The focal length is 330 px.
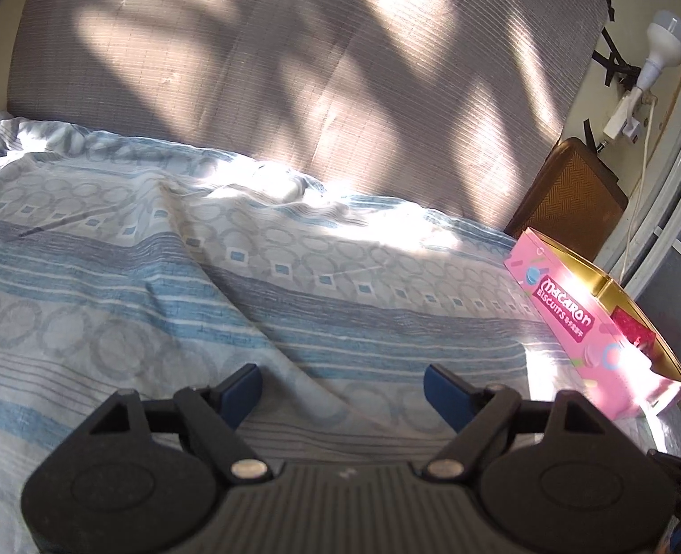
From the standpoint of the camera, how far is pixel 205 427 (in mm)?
73

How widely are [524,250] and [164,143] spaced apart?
0.49 metres

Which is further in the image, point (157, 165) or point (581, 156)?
point (581, 156)

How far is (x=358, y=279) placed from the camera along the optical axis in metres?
0.27

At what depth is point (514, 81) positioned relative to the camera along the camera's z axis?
14.19 inches

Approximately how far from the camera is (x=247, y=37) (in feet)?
0.90

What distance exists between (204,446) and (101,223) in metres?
0.21

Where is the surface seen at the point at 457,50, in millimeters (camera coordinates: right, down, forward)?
(141, -282, 323)

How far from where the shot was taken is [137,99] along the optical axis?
0.28 metres

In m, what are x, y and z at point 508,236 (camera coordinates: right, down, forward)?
(0.284, -0.072, 0.513)

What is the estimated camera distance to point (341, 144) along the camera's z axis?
1.256 feet

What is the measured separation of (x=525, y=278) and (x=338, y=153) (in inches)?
12.03

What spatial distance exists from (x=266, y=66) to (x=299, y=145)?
0.345 ft

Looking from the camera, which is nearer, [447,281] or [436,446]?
[436,446]

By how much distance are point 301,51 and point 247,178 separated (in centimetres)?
15.4

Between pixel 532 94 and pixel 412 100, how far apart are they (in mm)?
199

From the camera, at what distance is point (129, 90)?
0.27m

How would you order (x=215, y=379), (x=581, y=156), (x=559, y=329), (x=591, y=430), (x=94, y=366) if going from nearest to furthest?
1. (x=591, y=430)
2. (x=94, y=366)
3. (x=215, y=379)
4. (x=559, y=329)
5. (x=581, y=156)

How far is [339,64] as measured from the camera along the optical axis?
31.8 cm

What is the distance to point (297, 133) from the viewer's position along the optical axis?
0.36 metres

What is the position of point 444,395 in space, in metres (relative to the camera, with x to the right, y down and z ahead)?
(0.041, 0.047, 0.122)

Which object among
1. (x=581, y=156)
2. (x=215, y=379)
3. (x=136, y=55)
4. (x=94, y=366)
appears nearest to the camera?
(x=94, y=366)

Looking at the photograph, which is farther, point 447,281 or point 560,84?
point 560,84
